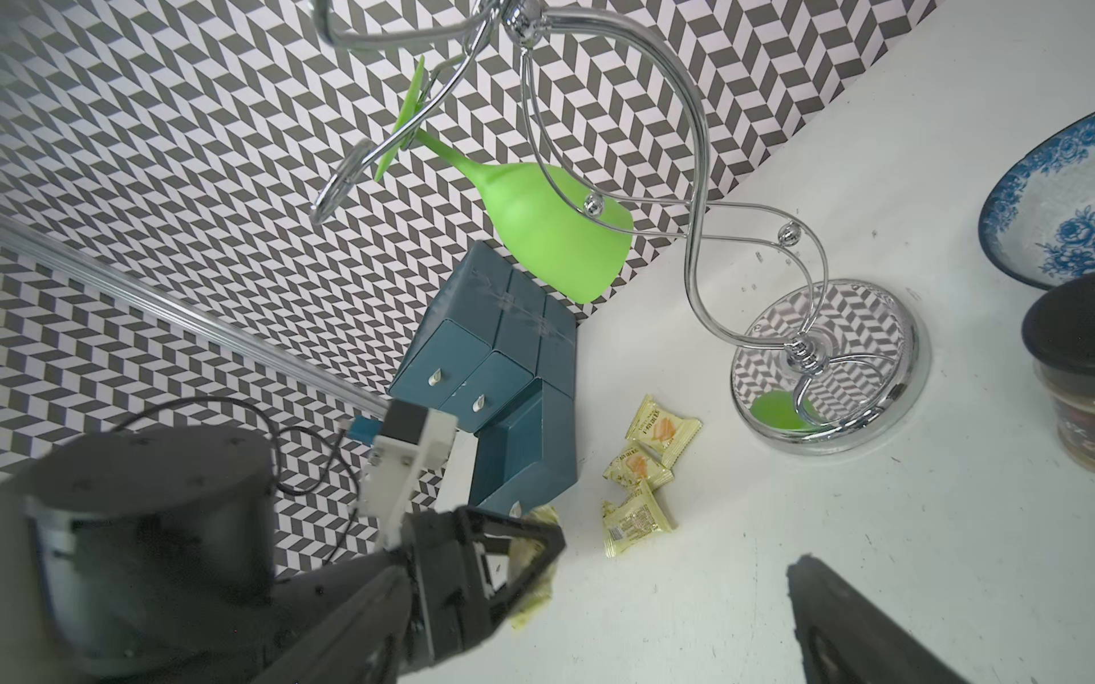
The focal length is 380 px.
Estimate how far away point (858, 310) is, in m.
0.298
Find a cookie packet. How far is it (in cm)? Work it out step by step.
Pixel: (636, 518)
Endpoints: (603, 529), (658, 504)
Size in pixels = sqrt((658 - 603)^2 + (529 - 504)^2) = 60 px
True size ≈ 6.2 cm
Distance = focal length * true size / size in pixels = 380 * 6.2 / 60 = 39.3 cm
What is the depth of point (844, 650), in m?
0.073
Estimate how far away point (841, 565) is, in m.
0.243
